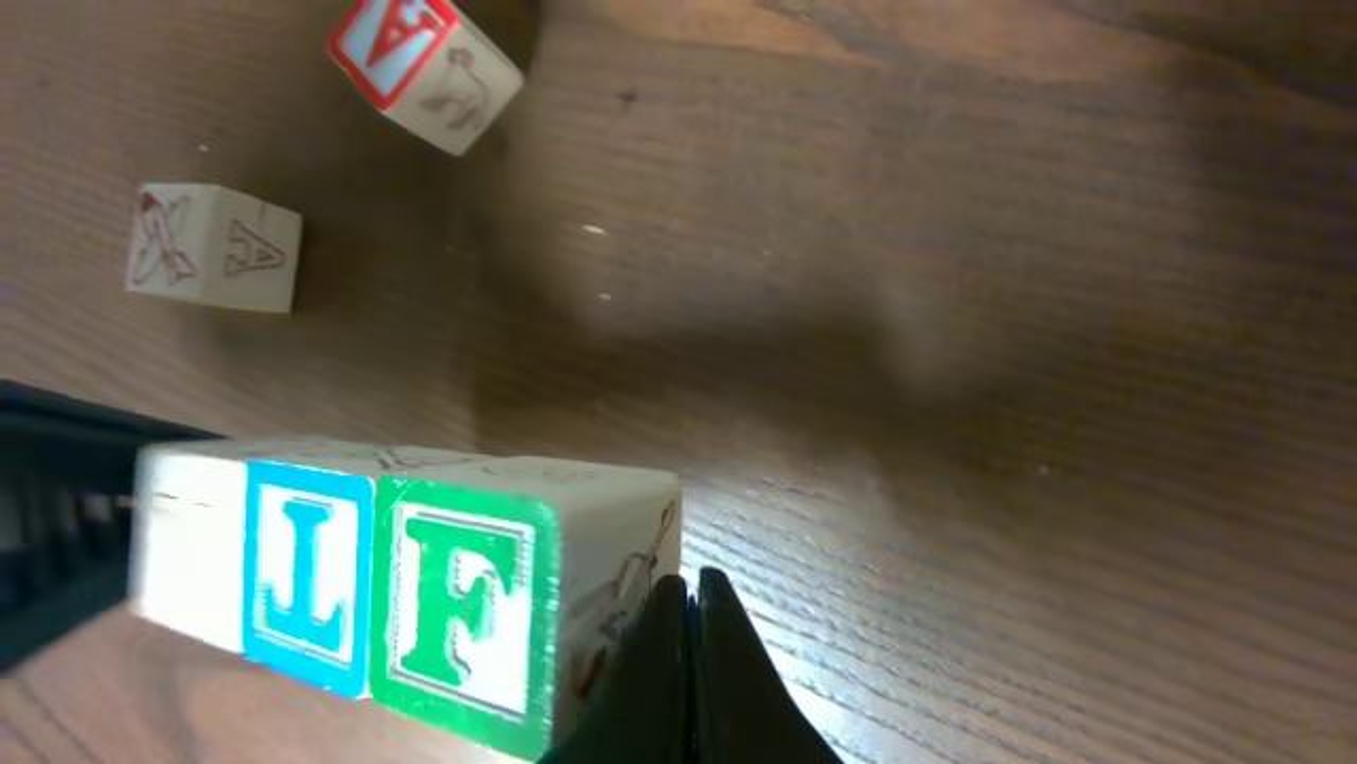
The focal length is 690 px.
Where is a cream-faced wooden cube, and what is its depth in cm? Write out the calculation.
Position in the image: (215, 236)
Edges: (206, 305), (223, 187)
Apparent size = sqrt((223 - 206)**2 + (305 - 187)**2) = 119 px
Real size ~ 3.1 cm
Distance from the camera = focal length * real size / apparent size = 690 * 3.1 / 119 = 18.0 cm
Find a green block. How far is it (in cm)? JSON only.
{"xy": [463, 540], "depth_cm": 8.0}
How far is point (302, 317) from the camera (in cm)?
20.4
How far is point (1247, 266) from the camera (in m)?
0.131
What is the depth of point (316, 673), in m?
0.090
